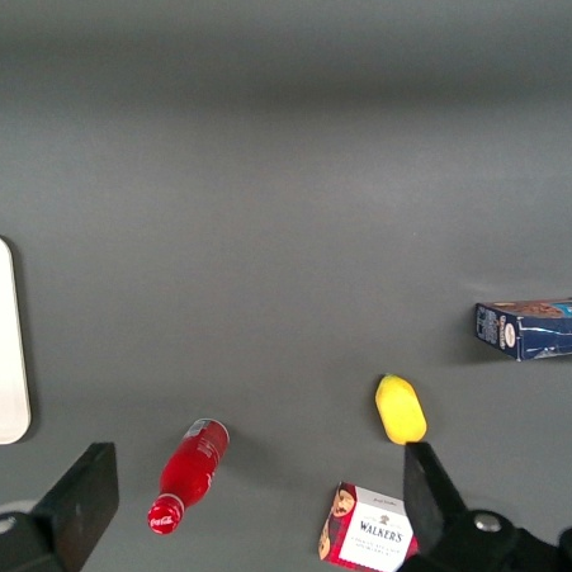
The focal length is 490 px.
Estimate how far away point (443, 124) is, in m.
0.579
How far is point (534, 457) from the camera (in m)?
0.602
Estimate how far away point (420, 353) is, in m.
0.597
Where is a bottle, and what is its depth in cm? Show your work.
Location: (187, 474)
Edge pixels: (165, 466), (210, 489)
Size in pixels = √((210 − 165)² + (489 − 466)²) = 51 px
Actual size ≈ 5.1 cm
Distance from the camera = focal length × actual size ÷ size in pixels = 490 × 5.1 ÷ 51 = 49.0 cm
